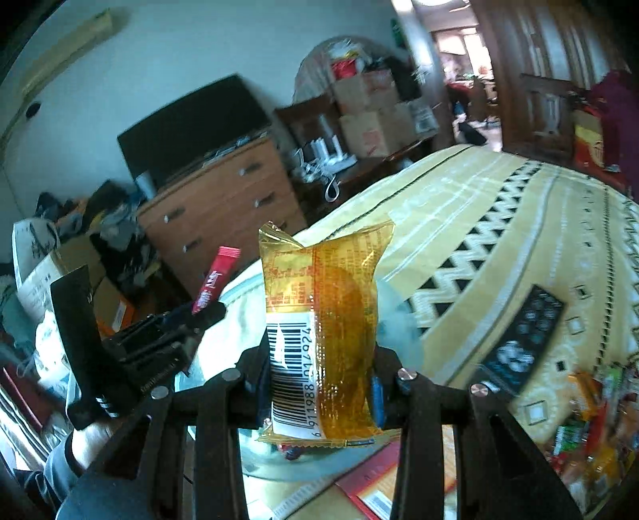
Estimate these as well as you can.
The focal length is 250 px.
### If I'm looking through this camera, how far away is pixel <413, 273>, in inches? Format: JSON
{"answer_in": 19.5}

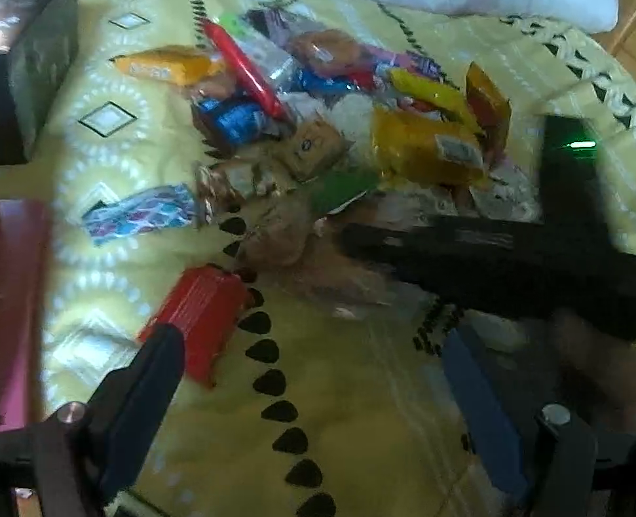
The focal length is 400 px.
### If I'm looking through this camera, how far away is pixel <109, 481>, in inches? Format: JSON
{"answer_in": 2.5}

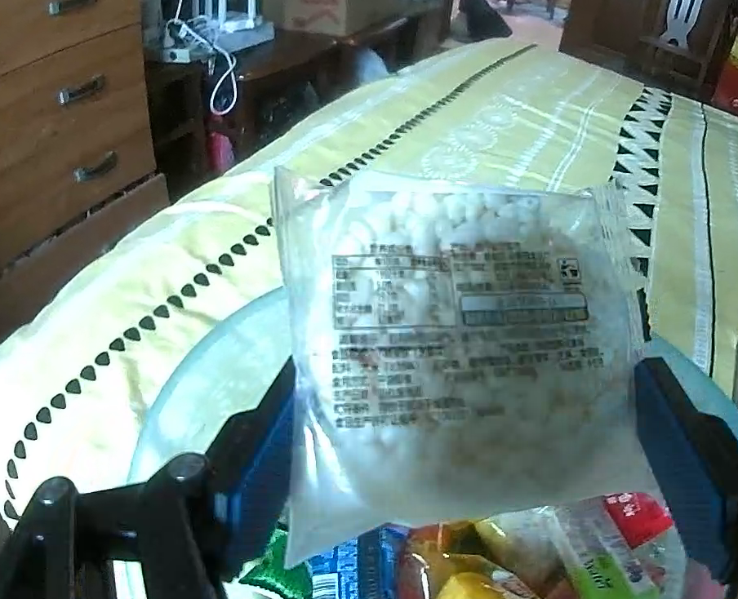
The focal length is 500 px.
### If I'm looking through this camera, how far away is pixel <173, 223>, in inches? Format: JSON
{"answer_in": 19.9}

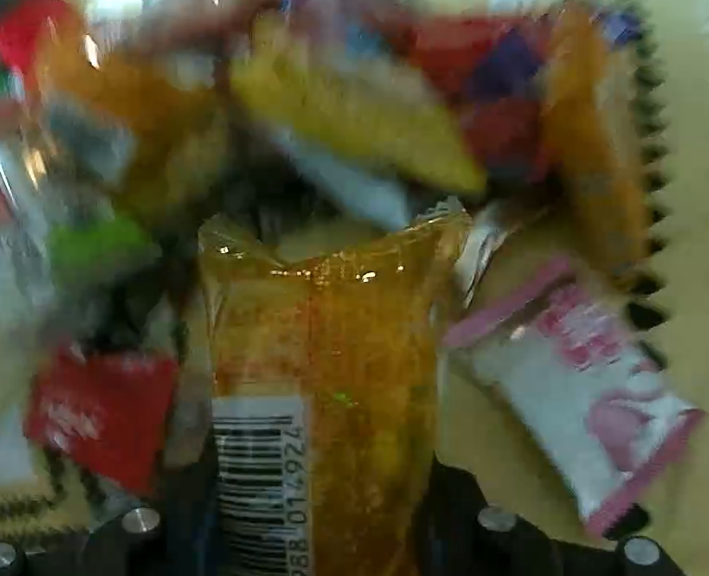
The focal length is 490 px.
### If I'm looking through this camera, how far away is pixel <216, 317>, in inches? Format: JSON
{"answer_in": 4.0}

